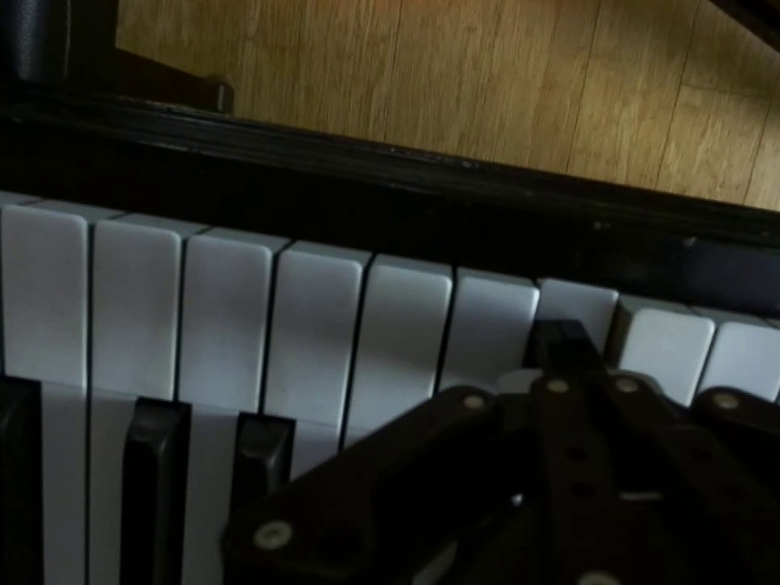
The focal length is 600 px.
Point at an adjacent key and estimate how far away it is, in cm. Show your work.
Position in the image: (664, 346)
Opposite edges: (616, 333), (704, 362)
Size in pixels = √((704 - 616)² + (362 - 333)²) = 93 px
Actual size ≈ 2.5 cm
Depth = focal length × actual size / size in pixels = 600 × 2.5 / 93 = 16.1 cm
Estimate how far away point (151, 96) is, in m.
0.607
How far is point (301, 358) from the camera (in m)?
0.161
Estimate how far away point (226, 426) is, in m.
0.166
